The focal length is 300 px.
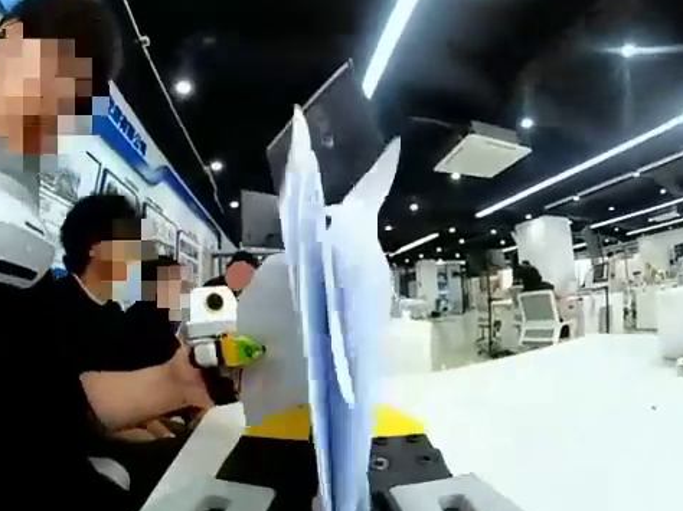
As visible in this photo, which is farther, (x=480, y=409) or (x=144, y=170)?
(x=144, y=170)

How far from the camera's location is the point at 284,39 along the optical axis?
6.394 feet

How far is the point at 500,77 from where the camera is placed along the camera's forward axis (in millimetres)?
2215

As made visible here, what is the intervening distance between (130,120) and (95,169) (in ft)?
2.290

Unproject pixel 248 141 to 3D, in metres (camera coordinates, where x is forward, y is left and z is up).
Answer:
(3.397, 1.118, 1.398)

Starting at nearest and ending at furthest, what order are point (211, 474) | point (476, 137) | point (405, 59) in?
point (211, 474), point (405, 59), point (476, 137)

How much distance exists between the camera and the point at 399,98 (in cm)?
268.9

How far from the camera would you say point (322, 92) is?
0.849 metres

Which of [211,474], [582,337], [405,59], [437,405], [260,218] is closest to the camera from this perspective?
[211,474]

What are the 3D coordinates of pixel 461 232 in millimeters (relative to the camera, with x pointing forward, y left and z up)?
(5318, -2229, 442)

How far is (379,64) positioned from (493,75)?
124.8cm

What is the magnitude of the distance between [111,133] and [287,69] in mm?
1574

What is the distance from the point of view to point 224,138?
327.4 cm

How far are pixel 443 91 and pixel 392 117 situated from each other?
2.103 feet

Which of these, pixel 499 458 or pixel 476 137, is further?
pixel 476 137

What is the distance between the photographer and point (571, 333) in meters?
2.315

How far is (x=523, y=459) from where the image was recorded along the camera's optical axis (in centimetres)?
22.1

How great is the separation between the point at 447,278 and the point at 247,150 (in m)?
3.896

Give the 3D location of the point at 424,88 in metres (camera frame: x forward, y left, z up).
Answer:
(2.532, -0.802, 1.614)

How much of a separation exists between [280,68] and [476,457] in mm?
2845

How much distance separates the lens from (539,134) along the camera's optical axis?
9.711ft

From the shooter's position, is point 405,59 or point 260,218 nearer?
point 260,218

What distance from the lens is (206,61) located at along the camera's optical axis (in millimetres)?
2033
